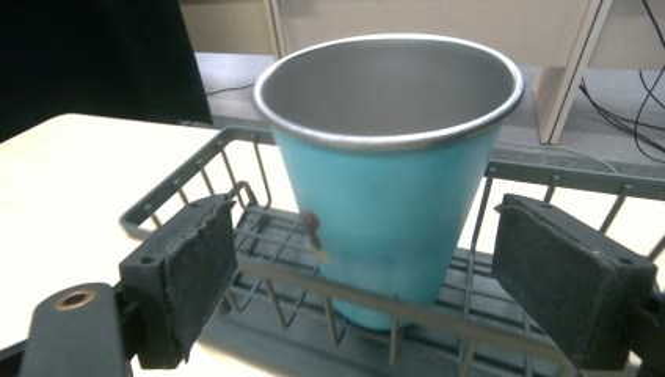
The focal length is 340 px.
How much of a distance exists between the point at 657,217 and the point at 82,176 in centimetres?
54.7

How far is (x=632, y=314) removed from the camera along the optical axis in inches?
2.51

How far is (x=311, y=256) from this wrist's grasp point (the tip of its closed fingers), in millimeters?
114

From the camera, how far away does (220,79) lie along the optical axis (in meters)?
2.259

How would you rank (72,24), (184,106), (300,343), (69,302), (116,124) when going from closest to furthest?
(69,302) < (300,343) < (116,124) < (72,24) < (184,106)

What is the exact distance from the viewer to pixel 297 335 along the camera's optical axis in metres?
0.195

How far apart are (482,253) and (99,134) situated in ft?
1.596

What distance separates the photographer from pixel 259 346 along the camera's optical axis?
0.195 m

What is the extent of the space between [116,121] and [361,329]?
0.468 m

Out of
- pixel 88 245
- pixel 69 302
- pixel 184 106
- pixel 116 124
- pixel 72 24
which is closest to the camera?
pixel 69 302

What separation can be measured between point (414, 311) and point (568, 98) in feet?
5.094

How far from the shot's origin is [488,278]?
19.7 centimetres

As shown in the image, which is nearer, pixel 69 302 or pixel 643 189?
pixel 69 302

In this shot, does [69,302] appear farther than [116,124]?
No

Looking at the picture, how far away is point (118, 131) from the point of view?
45.7 centimetres

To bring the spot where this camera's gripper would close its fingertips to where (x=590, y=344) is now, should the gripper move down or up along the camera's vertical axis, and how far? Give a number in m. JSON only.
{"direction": "down", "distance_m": 0.023}

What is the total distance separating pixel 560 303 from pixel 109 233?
1.118 feet

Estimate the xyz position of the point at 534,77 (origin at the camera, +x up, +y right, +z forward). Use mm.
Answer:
(622, 1130, 1882)

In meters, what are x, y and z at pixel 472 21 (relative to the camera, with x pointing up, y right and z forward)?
(0.610, 0.514, 1.226)

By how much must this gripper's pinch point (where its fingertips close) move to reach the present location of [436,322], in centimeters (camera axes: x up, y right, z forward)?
(-3.7, 2.7, 0.3)

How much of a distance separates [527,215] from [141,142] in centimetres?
45.1

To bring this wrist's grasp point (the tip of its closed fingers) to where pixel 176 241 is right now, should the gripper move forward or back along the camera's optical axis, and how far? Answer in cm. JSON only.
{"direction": "back", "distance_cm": 4.1}

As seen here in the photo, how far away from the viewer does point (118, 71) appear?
4.215 feet

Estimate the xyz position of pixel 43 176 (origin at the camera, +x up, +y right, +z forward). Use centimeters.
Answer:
(1.5, -32.8, 38.5)

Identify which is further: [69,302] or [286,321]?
[286,321]

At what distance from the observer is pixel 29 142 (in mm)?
455

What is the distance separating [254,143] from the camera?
0.715ft
